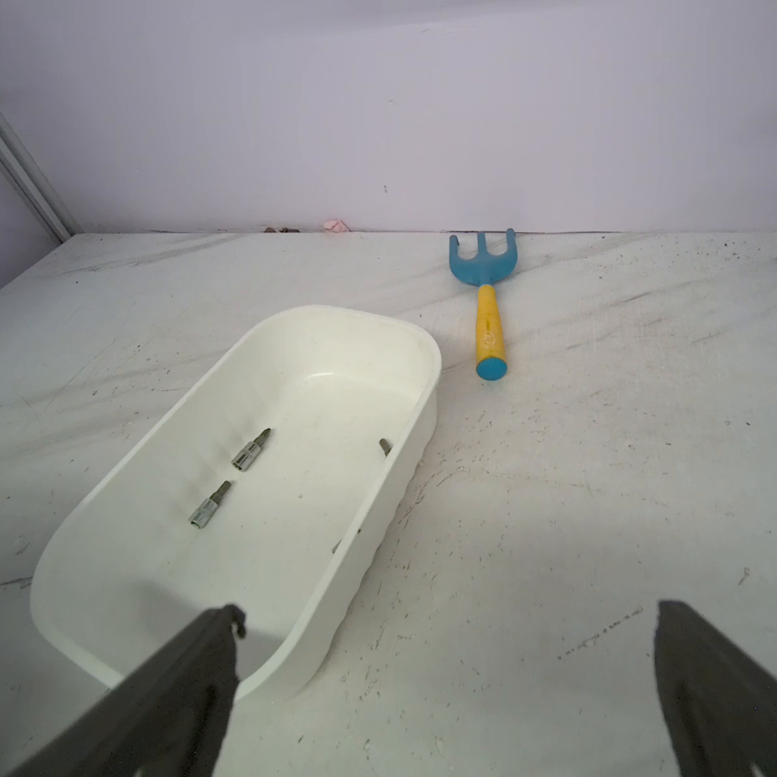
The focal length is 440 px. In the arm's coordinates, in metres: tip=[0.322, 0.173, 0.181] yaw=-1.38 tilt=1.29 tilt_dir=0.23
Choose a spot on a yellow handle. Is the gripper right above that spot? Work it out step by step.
Yellow handle: pixel (493, 362)
Going straight down, the gripper lands at: (488, 765)
Error right in the picture: about 0.022 m
Error up in the picture: about 0.235 m
Picture right, in the arm's axes = (cos(yaw), sin(yaw)) = (cos(-1.38), sin(-1.38)) = (0.190, -0.982)
Picture up, in the arm's axes = (-sin(yaw), cos(yaw)) = (0.982, 0.190)
Move = error right * picture right + error up * picture up = 0.022 * (0.190, -0.982) + 0.235 * (0.982, 0.190) = (0.235, 0.023) m
Target = tip + move = (0.322, 0.173) + (0.235, 0.023) = (0.557, 0.196) m
Length of the move = sqrt(0.235^2 + 0.023^2) = 0.236 m
Lined up (within 0.02 m)? 0.236 >= 0.02, so no
